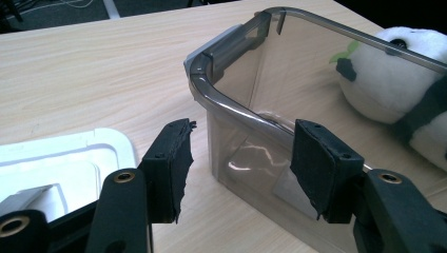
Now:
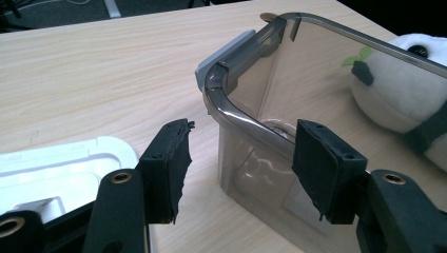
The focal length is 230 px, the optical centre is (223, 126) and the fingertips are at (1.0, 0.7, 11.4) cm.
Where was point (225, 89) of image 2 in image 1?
[211, 77]
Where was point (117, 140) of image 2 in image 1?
[114, 132]
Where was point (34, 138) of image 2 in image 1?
[35, 131]
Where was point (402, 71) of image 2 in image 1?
[381, 66]
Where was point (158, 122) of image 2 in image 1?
[154, 115]
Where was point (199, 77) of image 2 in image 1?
[187, 66]
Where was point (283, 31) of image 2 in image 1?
[268, 24]
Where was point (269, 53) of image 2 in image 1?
[256, 45]
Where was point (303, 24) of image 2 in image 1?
[287, 18]
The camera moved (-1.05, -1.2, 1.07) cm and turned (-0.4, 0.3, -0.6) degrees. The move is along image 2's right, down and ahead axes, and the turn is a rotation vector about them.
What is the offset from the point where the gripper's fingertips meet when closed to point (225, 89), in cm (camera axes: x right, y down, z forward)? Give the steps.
Match in image 1: (211, 77)
Lens distortion: small
Corrected for the turn = (211, 77) rotated by (0.4, -0.3, 0.6) degrees = (210, 75)
Shift in x = 210 - 225 = -15 px
Pixels from centre = 210 - 223 = -13 px
Depth = (focal length * move right - pixels from centre * move ahead) / shift = (230 * (-1.05) - (-13) * 1.07) / (-15) = (-241.5 - (-13.91)) / (-15) = -227.59 / (-15) = 15.2 cm
Right of the camera = (x - centre x) * depth / focal length = (225 - 223) * 15.2 / 230 = 0.1 cm
Down from the camera = (y - centre y) * depth / focal length = (89 - 126) * 15.2 / 230 = -2.4 cm
Offset = (right, down, depth) - fingertips = (0.1, -2.4, 15.2) - (1.0, 0.7, 11.4) = (-0.9, -3.1, 3.8) cm
Between the fingers? no
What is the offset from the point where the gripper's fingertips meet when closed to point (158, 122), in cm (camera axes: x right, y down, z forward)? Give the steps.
Match in image 1: (154, 115)
Lens distortion: small
Corrected for the turn = (154, 115) rotated by (0.4, -0.3, 0.6) degrees = (153, 113)
Shift in y = 113 - 122 = -9 px, too small to triangulate
Estimated depth: about 27.3 cm
Right of the camera = (x - centre x) * depth / focal length = (158 - 223) * 27.3 / 230 = -7.7 cm
Down from the camera = (y - centre y) * depth / focal length = (122 - 126) * 27.3 / 230 = -0.5 cm
Offset = (right, down, depth) - fingertips = (-7.7, -0.5, 27.3) - (1.0, 0.7, 11.4) = (-8.7, -1.2, 15.9) cm
Between the fingers? no
